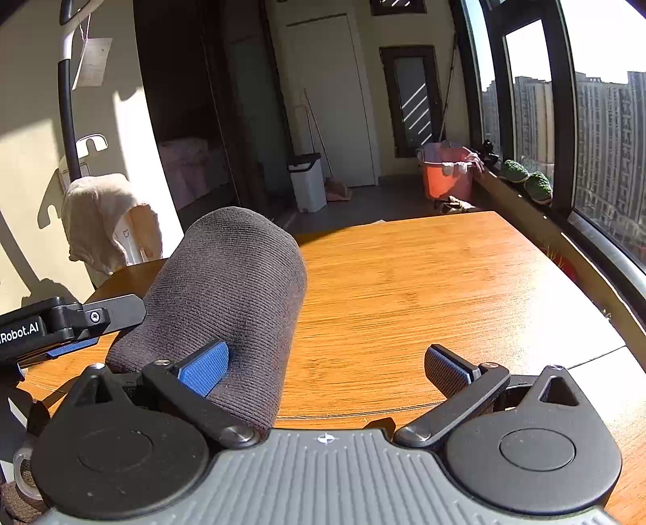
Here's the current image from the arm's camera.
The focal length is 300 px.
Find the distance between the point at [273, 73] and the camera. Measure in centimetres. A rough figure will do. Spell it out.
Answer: Two hundred centimetres.
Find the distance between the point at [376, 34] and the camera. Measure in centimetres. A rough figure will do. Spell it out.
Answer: One hundred seventy-seven centimetres.
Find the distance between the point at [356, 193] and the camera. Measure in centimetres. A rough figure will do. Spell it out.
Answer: Two hundred twenty-eight centimetres.
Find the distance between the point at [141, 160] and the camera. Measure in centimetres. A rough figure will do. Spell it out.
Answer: Seventy-five centimetres.
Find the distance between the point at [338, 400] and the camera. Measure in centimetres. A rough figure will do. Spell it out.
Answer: Seventeen centimetres.
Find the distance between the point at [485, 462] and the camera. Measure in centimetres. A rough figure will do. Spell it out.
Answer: Four centimetres.
